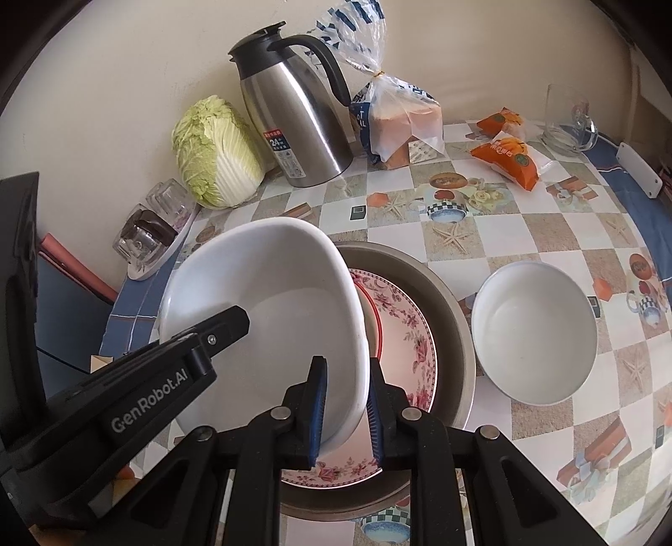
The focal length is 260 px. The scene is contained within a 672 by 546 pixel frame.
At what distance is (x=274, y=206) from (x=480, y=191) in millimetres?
312

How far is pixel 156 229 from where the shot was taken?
41.1cm

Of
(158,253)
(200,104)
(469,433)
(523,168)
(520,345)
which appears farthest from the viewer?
(158,253)

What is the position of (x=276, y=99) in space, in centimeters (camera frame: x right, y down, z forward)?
(-8.7, -26.8, 26.8)

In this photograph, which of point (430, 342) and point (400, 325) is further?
point (400, 325)

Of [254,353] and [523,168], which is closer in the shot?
[254,353]

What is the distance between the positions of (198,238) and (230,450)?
1.554 ft

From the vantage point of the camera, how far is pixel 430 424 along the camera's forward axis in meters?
0.069

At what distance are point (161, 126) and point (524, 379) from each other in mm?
753

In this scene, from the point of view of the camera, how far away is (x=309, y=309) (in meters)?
0.149

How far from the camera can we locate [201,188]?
1.165 ft

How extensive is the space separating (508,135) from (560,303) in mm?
260

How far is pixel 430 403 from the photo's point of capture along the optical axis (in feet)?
0.469

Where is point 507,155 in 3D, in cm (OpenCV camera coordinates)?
(21.7, -18.3, 24.6)

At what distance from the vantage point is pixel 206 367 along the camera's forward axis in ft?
0.308

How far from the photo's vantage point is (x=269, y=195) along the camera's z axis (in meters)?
0.423

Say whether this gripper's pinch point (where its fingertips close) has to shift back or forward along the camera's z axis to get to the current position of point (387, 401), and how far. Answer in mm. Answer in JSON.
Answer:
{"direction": "back", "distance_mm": 45}

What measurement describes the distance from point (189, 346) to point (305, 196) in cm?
34.1

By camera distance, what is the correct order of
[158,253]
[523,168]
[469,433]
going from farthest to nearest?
[158,253] > [523,168] > [469,433]

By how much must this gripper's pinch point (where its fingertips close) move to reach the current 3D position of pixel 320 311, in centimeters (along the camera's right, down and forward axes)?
(-1.3, -2.8, 1.5)

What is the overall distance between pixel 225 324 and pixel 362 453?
0.411 ft

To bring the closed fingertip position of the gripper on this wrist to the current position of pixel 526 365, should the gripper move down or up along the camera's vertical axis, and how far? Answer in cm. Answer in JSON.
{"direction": "down", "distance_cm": 2.3}

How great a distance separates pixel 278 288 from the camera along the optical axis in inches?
6.08

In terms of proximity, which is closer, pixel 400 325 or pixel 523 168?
pixel 400 325

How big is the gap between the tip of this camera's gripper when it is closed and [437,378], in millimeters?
66

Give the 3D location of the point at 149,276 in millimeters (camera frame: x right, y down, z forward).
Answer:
(-423, -44, 456)

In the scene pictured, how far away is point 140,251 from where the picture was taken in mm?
430
